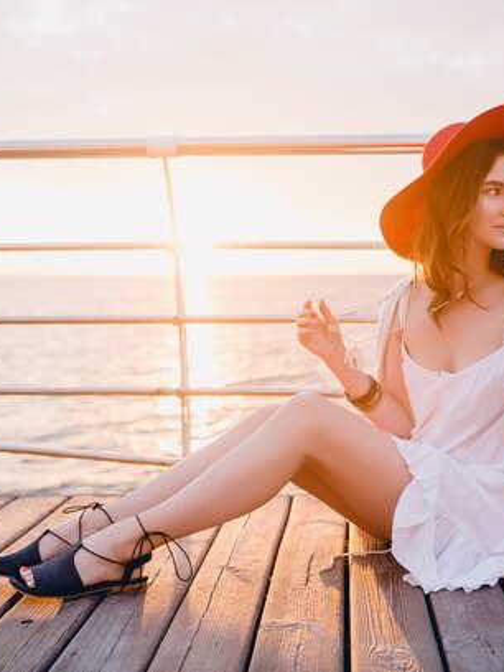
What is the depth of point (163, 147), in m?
2.494
